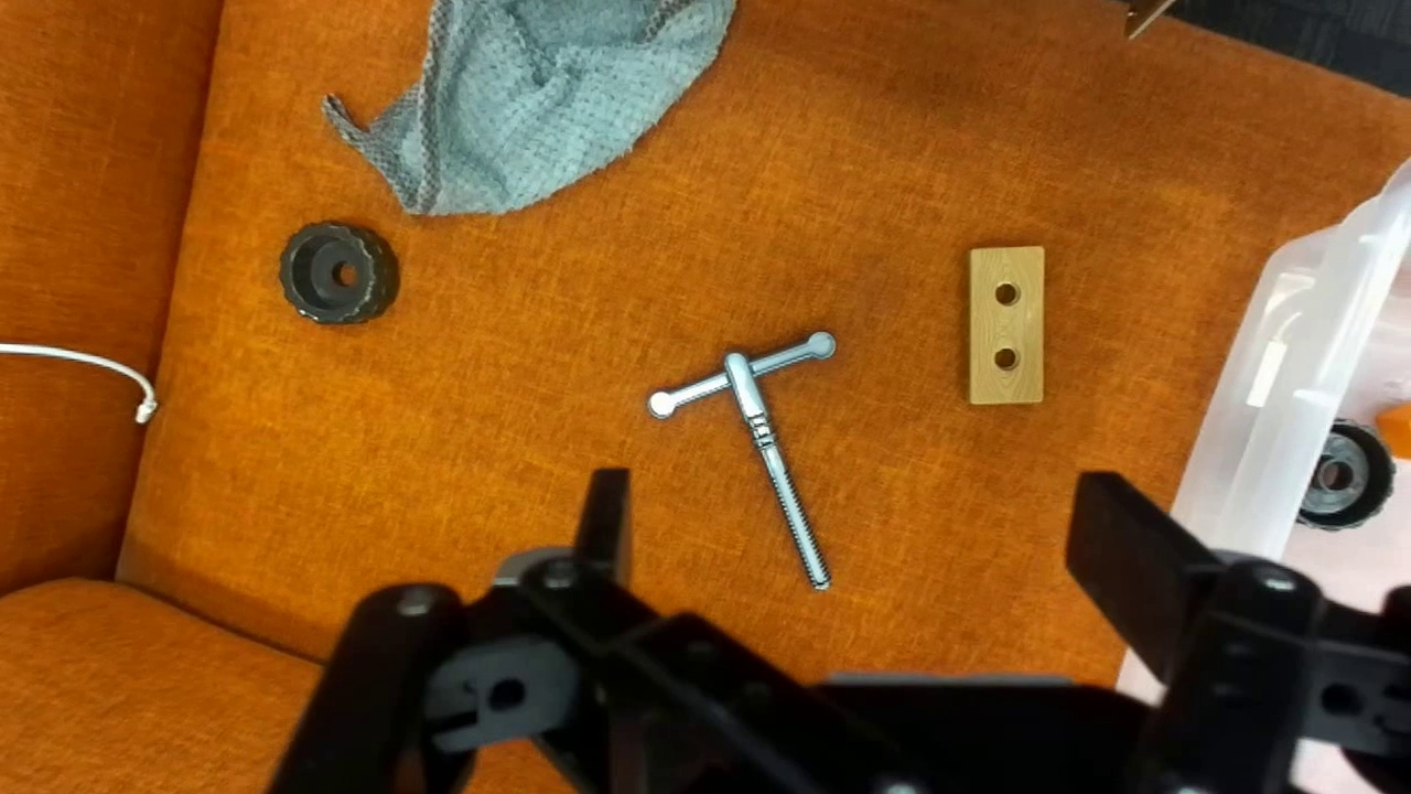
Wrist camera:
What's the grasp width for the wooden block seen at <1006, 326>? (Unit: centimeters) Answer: 4.1 centimeters
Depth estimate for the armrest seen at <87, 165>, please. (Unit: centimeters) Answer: 47.3 centimeters
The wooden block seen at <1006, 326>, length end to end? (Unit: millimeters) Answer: 88 millimeters
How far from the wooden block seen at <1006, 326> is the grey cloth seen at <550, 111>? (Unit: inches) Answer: 11.2 inches
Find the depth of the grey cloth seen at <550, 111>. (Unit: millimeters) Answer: 456 millimeters
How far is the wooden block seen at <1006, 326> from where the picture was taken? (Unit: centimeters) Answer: 45.4 centimeters
